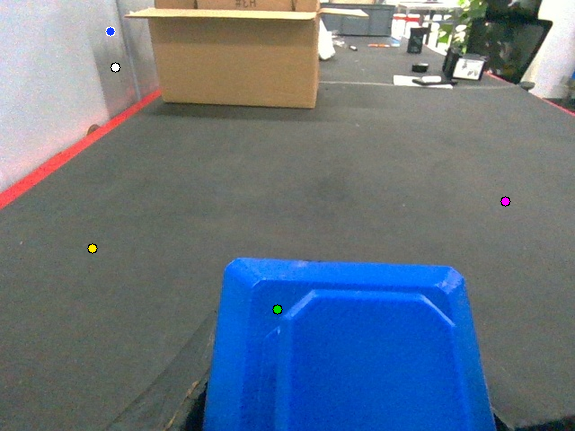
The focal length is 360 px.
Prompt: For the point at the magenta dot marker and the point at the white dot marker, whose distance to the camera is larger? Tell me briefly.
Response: My answer is the point at the white dot marker.

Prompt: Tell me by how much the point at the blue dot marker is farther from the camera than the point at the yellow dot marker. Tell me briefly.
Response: The point at the blue dot marker sits 47.0 cm further back.

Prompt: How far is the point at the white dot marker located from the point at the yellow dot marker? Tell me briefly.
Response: 72.7 cm

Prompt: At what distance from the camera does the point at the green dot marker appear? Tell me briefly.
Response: 6.5 cm or so.

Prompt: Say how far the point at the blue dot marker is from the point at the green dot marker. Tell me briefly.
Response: It's about 116.7 cm.

